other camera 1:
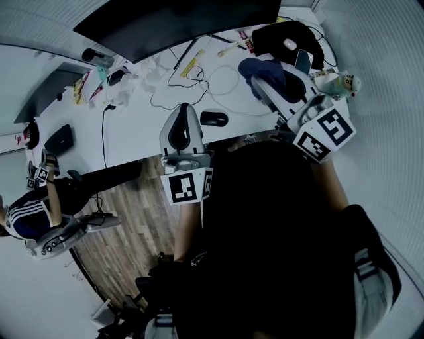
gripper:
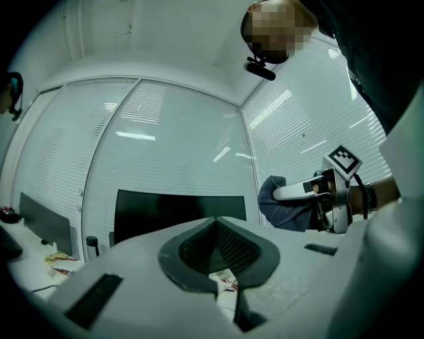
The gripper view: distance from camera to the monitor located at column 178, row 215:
15 in
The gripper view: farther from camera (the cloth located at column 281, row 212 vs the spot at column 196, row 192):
the spot at column 196, row 192
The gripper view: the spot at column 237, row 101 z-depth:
48 in
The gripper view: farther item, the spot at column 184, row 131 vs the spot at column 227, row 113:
the spot at column 227, row 113
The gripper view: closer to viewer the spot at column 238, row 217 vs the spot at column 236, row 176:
the spot at column 238, row 217
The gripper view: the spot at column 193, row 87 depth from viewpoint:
37 in
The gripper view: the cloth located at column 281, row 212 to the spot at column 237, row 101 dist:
59 in
